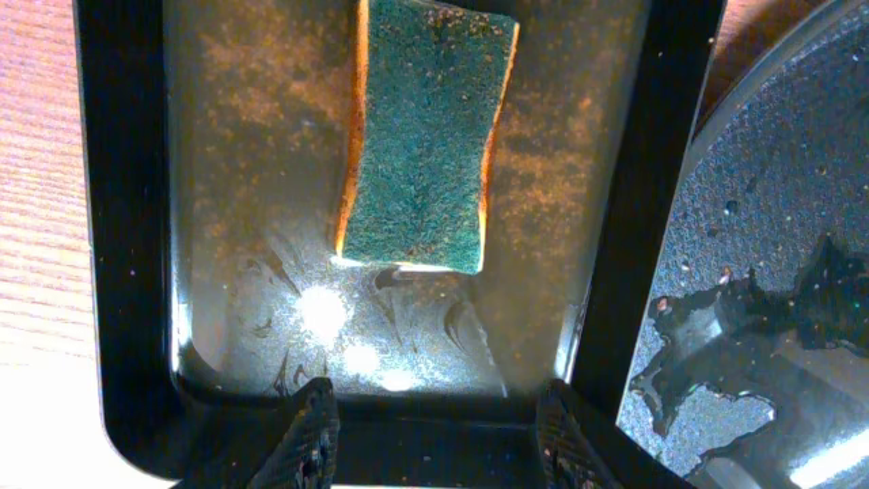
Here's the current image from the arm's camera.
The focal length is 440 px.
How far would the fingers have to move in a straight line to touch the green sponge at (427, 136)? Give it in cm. 8.7 centimetres
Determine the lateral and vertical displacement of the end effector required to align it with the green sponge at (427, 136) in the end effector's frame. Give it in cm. 0.3 centimetres to the left / 4.0 centimetres up
